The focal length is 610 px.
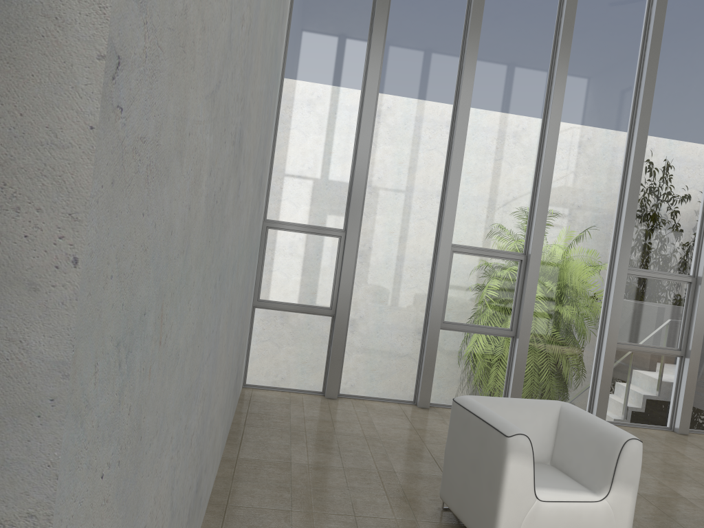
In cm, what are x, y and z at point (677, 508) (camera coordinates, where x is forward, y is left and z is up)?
(418, -223, -168)

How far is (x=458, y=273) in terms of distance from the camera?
6.05 m

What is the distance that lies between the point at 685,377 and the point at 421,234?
312 centimetres

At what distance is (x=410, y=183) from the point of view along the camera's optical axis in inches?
234

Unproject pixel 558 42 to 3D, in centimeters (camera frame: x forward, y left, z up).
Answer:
(597, -202, 217)

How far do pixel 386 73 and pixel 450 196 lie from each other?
1.34m

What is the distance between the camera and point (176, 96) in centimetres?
119

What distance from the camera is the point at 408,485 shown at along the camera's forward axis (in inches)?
157

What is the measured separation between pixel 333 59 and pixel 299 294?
2270 mm

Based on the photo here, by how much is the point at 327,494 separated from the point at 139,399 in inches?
107

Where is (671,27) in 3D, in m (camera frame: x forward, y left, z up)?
(6.14, -3.22, 2.39)

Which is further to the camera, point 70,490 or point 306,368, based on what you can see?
point 306,368

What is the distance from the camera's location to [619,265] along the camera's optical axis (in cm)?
609

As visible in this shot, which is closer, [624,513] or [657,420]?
[624,513]

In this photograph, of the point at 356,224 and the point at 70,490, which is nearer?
the point at 70,490

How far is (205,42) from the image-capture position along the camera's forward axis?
144 cm

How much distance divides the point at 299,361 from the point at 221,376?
2.81m

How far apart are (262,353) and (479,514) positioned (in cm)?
316

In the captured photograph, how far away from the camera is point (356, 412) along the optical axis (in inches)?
216

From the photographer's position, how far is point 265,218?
582 cm

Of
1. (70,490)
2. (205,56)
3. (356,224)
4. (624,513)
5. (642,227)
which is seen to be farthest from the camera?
(642,227)

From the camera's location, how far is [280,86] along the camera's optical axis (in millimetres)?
5752

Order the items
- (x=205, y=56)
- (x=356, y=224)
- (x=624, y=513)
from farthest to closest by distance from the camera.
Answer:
(x=356, y=224), (x=624, y=513), (x=205, y=56)
